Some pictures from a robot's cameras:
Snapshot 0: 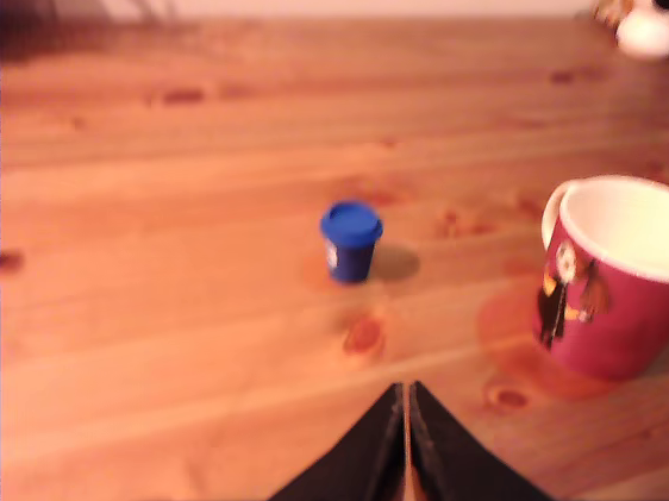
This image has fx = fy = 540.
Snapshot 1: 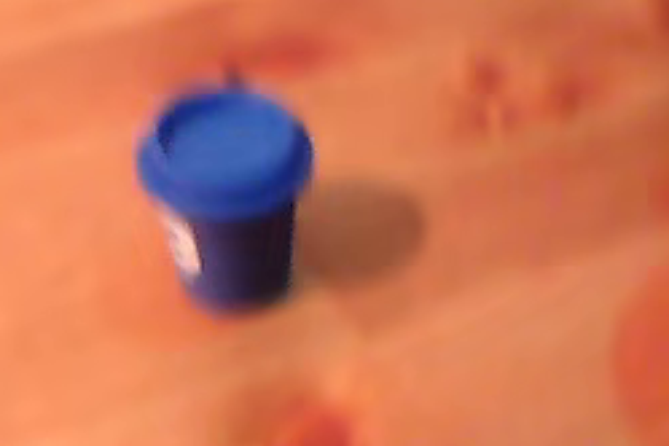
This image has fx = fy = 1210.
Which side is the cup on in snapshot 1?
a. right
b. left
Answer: b.
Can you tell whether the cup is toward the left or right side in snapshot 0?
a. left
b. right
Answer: b.
